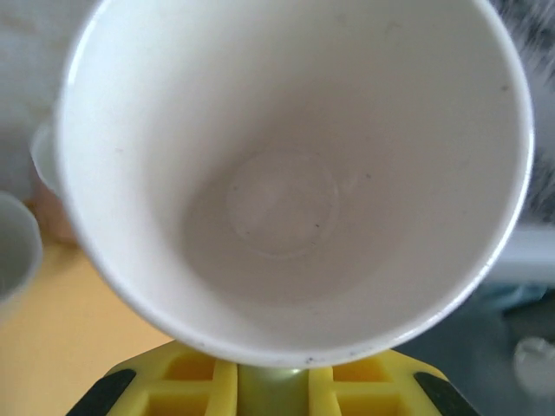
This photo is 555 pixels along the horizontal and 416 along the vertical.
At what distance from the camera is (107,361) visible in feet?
0.985

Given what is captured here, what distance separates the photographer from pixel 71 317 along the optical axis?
30.0cm

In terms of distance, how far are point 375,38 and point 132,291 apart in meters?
0.070

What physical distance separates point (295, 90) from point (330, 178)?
0.036 m

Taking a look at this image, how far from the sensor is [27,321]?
28.1 centimetres

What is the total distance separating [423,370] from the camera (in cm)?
6.4

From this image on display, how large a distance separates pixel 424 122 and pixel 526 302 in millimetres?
569

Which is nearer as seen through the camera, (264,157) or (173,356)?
(173,356)

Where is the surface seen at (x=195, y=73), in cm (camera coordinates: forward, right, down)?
(8.4, -1.9, -3.4)

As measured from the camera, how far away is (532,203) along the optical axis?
518 mm

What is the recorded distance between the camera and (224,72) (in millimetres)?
89

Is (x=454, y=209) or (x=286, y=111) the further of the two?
(x=286, y=111)

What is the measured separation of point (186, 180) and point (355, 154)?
51 mm

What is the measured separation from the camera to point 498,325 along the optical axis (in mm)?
509

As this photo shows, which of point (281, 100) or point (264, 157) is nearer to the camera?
point (281, 100)

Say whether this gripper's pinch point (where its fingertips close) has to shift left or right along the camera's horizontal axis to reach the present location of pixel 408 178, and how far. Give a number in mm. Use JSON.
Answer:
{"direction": "right", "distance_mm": 31}

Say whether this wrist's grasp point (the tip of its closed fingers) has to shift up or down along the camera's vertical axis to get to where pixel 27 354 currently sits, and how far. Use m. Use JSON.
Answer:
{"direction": "down", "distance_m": 0.081}

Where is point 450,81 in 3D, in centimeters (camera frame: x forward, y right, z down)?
(6.6, 3.5, -2.5)

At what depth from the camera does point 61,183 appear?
0.166 ft

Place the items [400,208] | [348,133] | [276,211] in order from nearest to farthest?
1. [400,208]
2. [348,133]
3. [276,211]

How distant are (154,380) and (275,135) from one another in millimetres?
86

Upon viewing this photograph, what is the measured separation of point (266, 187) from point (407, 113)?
62 millimetres

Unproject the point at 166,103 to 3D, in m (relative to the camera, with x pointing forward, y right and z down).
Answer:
(0.083, -0.026, -0.026)

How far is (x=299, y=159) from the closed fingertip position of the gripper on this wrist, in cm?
6.4

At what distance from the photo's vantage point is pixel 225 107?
10.0 centimetres

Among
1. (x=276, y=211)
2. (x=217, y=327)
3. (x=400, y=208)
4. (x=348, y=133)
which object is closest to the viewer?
(x=217, y=327)

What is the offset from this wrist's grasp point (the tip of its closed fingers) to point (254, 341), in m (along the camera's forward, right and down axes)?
(-0.044, -0.003, -0.015)
